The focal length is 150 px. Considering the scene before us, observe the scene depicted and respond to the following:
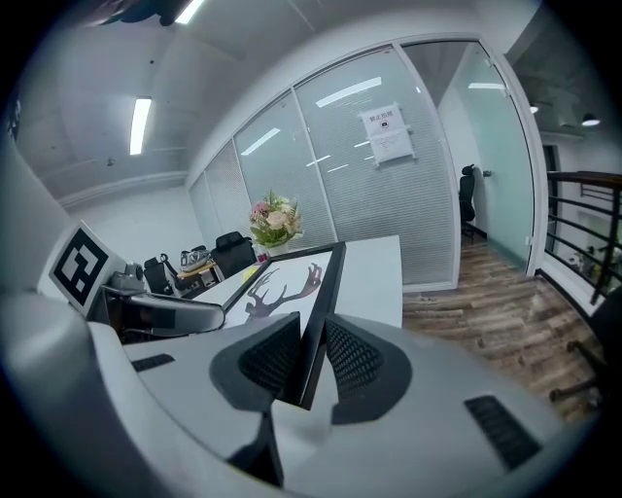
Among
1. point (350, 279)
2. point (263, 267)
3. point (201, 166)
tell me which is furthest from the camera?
point (201, 166)

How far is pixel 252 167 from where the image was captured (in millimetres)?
1747

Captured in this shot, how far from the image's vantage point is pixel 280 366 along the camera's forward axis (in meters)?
0.079

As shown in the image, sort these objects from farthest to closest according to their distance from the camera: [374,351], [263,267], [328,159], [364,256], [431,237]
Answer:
[328,159] → [431,237] → [364,256] → [263,267] → [374,351]

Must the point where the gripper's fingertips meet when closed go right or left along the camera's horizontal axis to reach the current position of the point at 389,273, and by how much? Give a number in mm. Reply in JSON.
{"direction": "right", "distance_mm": 260}

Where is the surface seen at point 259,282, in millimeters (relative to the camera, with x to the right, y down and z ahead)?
(-73, 50, 186)

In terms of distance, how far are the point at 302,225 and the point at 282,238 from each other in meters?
1.347

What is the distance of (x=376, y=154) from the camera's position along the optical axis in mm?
1078

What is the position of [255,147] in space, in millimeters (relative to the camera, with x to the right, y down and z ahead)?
(-760, -1265, 1624)

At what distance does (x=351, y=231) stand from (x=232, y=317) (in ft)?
4.534

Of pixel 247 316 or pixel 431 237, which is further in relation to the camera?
pixel 431 237

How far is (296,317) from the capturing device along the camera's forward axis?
0.101m

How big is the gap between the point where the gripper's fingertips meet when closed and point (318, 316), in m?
0.015

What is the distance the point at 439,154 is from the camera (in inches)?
33.30

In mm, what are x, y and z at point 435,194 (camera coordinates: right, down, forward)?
(1009, -422, 974)

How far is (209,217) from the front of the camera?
273.6cm

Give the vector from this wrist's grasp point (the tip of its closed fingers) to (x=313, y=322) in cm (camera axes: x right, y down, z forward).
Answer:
(0.7, 1.1, 0.6)

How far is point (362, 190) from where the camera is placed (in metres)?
1.252

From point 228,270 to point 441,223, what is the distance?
2.241m

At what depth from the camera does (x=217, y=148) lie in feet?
6.446

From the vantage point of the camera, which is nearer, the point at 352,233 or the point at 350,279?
the point at 350,279

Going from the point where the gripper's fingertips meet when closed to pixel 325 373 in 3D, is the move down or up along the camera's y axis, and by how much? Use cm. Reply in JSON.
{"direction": "down", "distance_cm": 18.1}

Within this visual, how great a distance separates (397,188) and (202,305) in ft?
4.592

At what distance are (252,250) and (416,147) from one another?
2.009 m

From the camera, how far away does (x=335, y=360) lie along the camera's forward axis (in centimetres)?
9.2

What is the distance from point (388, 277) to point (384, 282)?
29mm

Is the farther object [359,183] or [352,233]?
[352,233]
